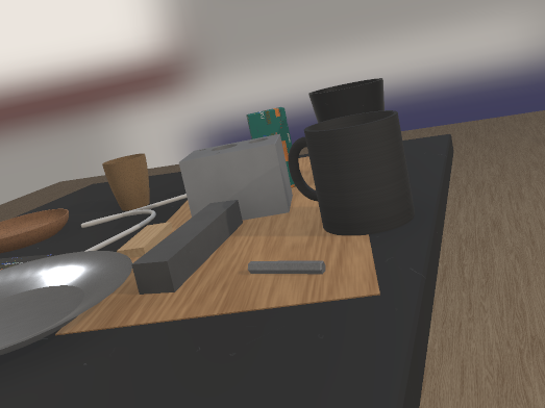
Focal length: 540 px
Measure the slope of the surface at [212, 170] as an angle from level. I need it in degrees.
90
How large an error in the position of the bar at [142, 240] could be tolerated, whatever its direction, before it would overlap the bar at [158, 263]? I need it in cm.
4.3
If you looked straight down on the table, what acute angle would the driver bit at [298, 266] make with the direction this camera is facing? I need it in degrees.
61
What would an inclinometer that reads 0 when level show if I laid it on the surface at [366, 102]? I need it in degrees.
83
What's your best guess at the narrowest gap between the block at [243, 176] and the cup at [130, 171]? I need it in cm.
12.8
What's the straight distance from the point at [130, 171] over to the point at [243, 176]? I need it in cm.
22.3
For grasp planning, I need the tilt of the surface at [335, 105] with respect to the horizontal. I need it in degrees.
83
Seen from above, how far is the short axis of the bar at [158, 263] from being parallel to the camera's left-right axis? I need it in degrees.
19
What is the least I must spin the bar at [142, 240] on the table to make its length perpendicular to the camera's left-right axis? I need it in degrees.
12
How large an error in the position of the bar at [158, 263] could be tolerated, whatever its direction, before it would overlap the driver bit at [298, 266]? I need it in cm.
5.2
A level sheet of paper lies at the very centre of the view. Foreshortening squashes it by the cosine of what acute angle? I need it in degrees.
76
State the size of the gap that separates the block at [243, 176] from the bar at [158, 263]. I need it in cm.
0.4
